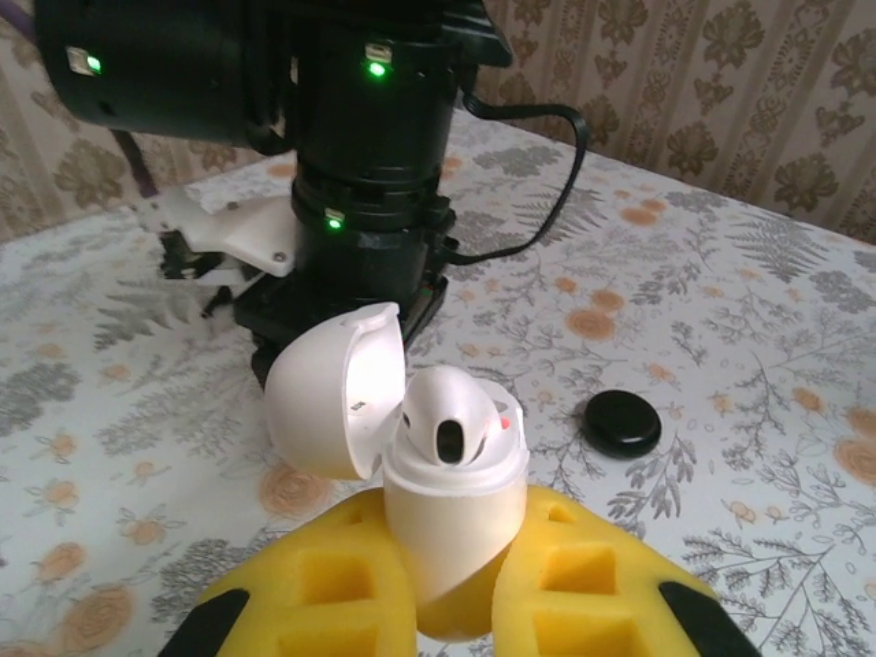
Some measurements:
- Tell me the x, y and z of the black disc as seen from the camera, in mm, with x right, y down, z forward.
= (113, 58, 331)
